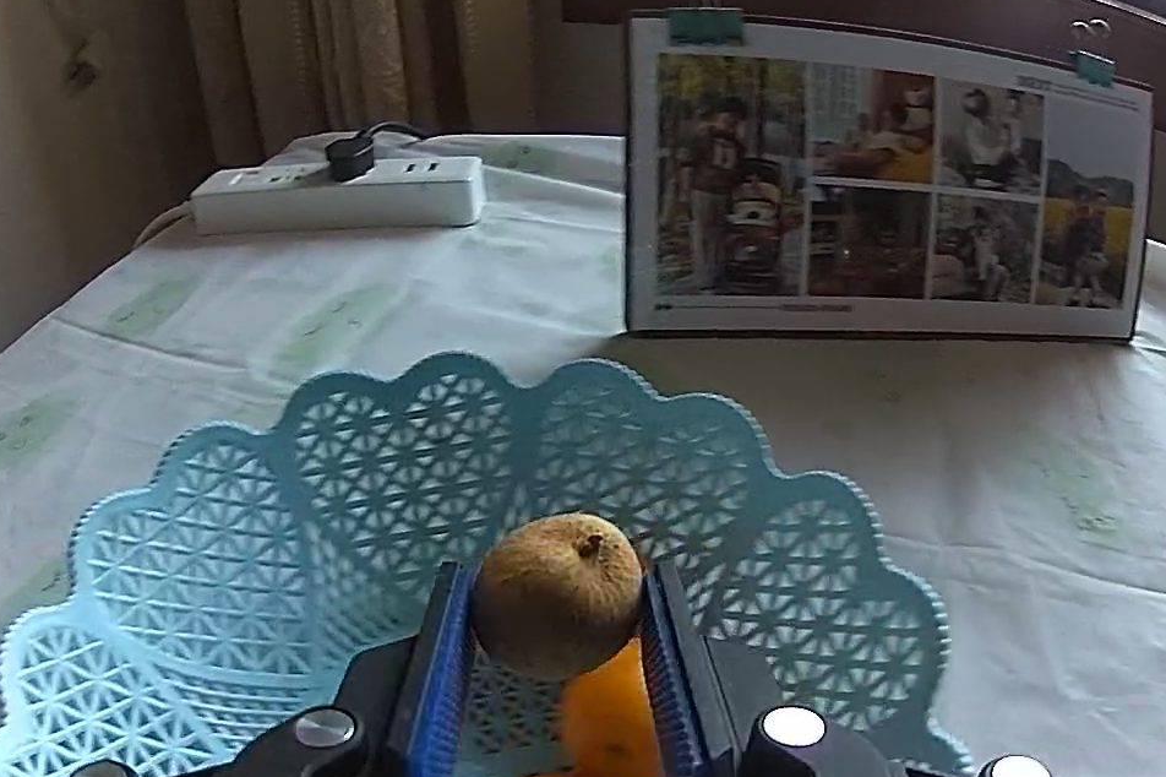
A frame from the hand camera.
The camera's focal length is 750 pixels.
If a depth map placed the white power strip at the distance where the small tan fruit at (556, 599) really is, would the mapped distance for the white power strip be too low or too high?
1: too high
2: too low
2: too low
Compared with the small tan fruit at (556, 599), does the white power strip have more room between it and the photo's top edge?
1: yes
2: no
2: no
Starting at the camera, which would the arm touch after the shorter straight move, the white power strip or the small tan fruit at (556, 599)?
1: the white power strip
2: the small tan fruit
2: the small tan fruit
